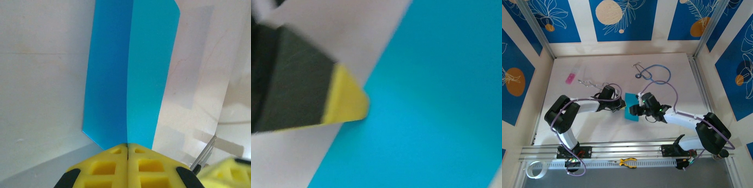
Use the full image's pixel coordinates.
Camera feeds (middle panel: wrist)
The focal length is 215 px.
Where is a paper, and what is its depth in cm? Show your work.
Pixel: (433, 104)
Edges: (365, 89), (500, 164)
Apparent size = sqrt((500 - 365)^2 + (164 - 89)^2) = 154 px
Actual size: about 10.4 cm
Distance = focal length * actual size / apparent size = 215 * 10.4 / 154 = 14.5 cm
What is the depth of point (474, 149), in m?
0.138
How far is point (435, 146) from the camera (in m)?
0.147
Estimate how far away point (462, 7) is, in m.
0.157
